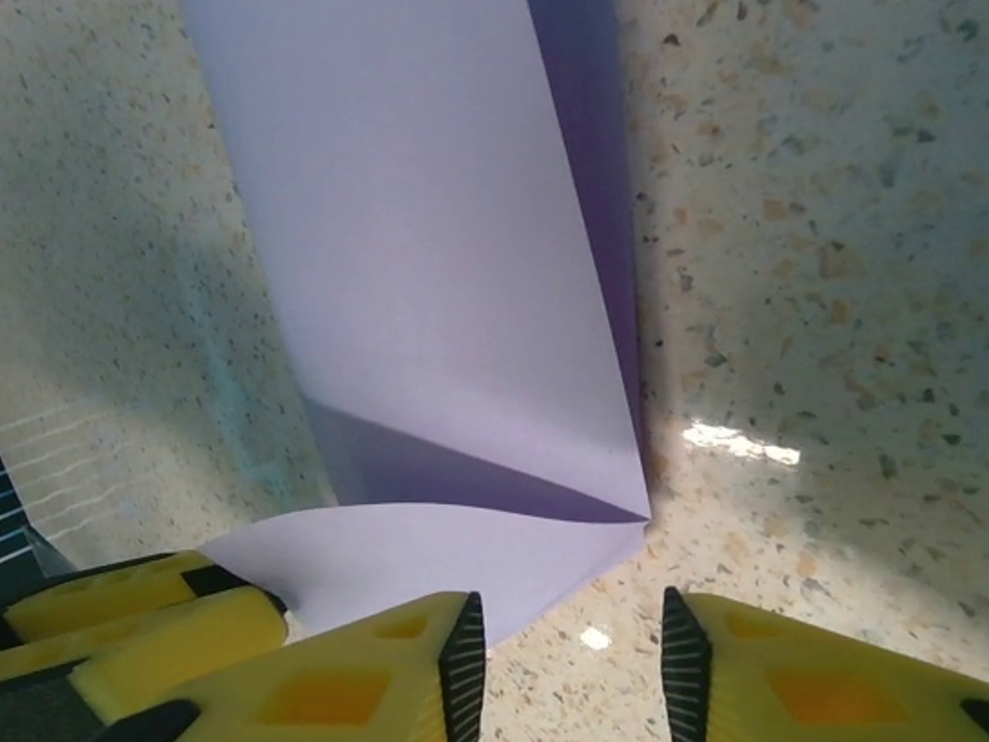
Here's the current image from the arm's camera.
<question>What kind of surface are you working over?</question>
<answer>A shiny, speckled beige surface</answer>
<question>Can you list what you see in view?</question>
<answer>I can see a folded pale purple sheet, a speckled surface, my yellow and black gripper fingers, and another yellow and black object at the lower left.</answer>
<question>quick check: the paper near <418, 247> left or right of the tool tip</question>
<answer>left</answer>
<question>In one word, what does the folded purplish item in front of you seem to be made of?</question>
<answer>Paper</answer>
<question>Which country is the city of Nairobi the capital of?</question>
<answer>Nairobi is the capital of Kenya.</answer>
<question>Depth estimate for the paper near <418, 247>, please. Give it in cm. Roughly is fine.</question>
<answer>around 13 centimetres</answer>
